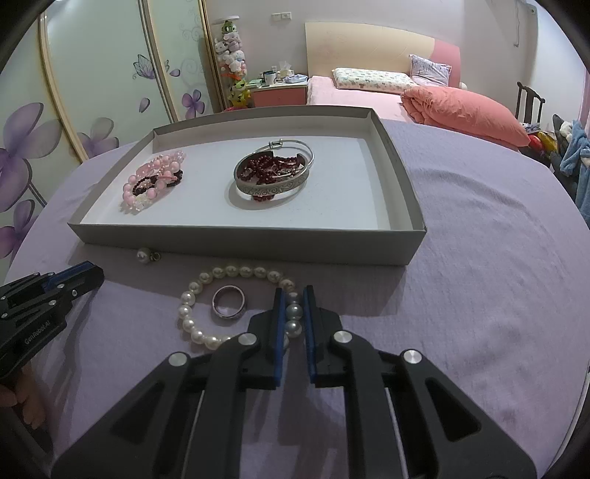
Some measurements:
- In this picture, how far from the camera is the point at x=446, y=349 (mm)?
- It's roughly 96 millimetres from the lens.
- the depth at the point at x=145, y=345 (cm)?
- The camera is 11.1 centimetres from the point at x=145, y=345.
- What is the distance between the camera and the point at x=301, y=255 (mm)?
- Depth: 133 millimetres.
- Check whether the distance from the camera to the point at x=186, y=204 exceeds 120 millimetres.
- Yes
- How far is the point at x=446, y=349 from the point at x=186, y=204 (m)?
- Just about 0.228 metres.
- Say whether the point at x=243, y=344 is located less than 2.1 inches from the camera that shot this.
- No
